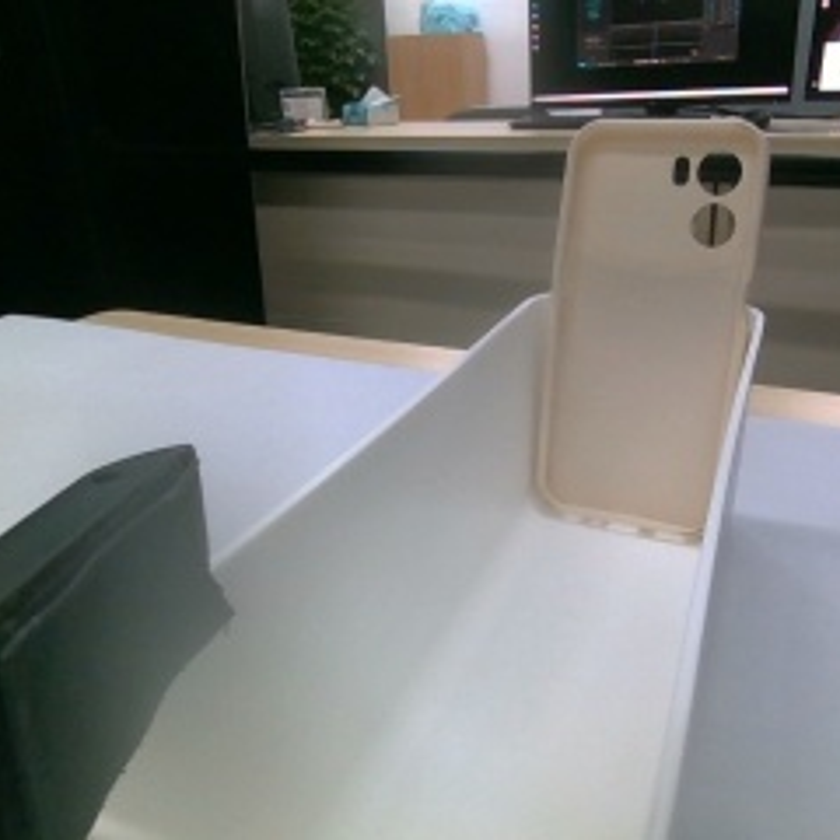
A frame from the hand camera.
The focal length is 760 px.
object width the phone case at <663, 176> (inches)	3.2
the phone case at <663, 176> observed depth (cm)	31.1
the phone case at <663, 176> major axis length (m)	0.168
